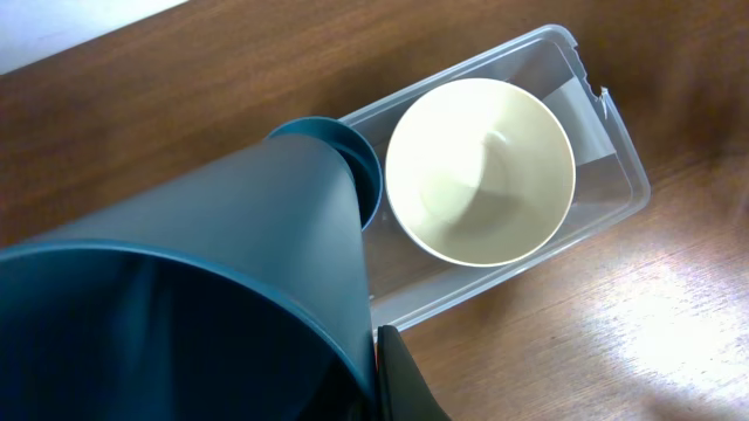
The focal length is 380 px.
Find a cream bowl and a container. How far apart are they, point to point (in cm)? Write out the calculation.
Cream bowl: at (480, 163), depth ≈ 39.7 cm
Container: at (419, 285), depth ≈ 41.6 cm
Gap across the image ≈ 14.6 cm
Depth gap = 41.6 - 39.7 = 1.9 cm
Straight-line distance = √(gap across the image² + depth gap²) = √(14.6² + 1.9²) = 14.7 cm
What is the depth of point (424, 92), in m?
0.340
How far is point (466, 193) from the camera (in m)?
0.396
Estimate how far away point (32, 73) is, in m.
0.435
